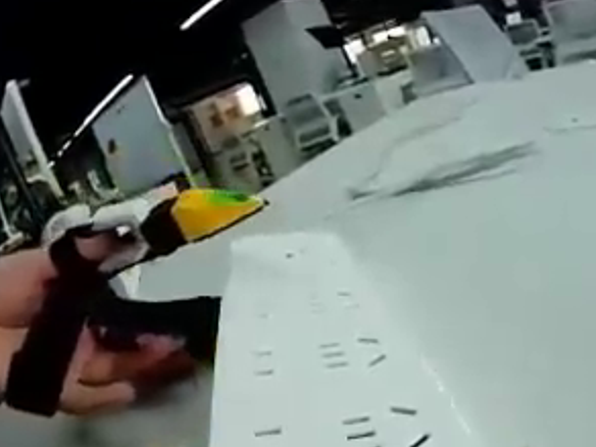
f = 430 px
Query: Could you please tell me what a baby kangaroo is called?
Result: A joey
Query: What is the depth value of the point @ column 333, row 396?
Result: About 4.5 inches.
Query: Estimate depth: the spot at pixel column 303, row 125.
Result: About 155.7 inches.
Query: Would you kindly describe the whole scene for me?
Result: A hand wearing black straps is on the left, near a yellow-orange pointed tip with a green patch. A white piece with small dark slots lies on a large pale surface with dark smudges. Chairs, panels and ceiling lights are blurred in the background.
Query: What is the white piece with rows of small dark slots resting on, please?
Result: A pale tabletop
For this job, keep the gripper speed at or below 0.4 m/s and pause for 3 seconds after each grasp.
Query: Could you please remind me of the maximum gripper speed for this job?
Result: The maximum gripper speed is 0.4 m/s.
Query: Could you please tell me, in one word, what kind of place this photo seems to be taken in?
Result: Office
